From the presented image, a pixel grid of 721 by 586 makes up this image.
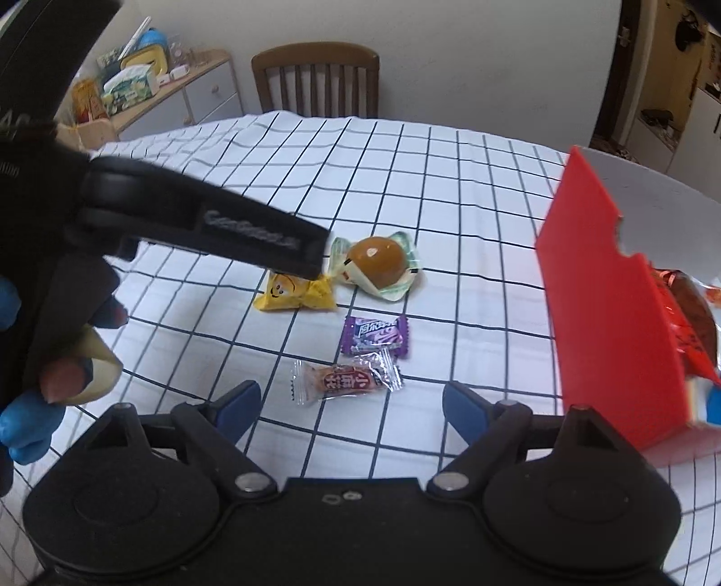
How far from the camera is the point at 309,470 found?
17.3 cm

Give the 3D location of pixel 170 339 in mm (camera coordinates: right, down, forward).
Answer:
(-140, 24, 228)

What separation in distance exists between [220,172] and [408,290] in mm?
281

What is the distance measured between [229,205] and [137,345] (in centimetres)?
19.7

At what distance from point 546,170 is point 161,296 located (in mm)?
447

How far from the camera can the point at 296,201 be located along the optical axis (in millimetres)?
315

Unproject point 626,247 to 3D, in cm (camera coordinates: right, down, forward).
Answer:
(25.5, -5.7, 23.5)

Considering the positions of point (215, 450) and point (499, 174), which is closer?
point (215, 450)

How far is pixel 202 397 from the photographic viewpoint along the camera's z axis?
0.658 ft

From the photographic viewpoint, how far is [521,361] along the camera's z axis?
20.5cm

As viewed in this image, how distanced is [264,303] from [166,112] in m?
0.756

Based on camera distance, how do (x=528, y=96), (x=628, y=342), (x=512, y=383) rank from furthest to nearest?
(x=528, y=96) → (x=512, y=383) → (x=628, y=342)

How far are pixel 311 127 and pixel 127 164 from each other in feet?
1.327

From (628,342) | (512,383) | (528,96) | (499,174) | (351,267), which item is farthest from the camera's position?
(528,96)

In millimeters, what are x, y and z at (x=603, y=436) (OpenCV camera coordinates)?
(67, 35, 67)

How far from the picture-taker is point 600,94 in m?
0.707

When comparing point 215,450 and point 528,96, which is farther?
point 528,96

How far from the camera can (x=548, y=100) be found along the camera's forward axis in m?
0.797

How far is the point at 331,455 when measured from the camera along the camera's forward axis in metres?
0.178

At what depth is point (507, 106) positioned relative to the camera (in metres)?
0.860

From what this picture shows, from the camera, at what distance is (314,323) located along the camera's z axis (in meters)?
0.231

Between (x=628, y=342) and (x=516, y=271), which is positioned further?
(x=516, y=271)

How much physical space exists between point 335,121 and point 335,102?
0.647 meters
